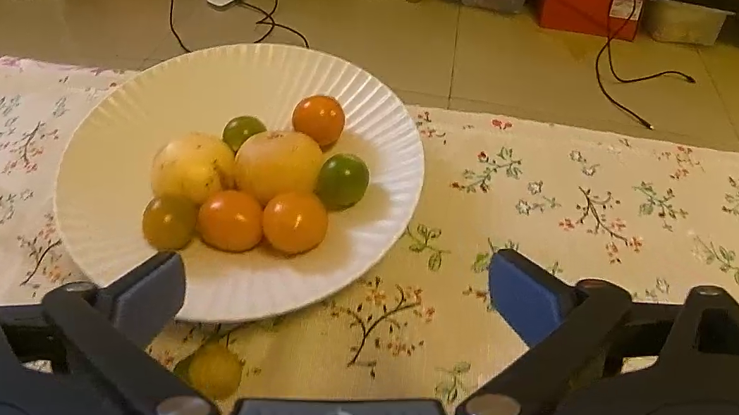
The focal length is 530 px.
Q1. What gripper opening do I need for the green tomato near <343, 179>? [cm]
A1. 2.7 cm

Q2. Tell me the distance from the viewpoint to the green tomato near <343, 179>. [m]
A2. 0.275 m

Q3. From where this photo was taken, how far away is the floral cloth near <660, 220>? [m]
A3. 0.289 m

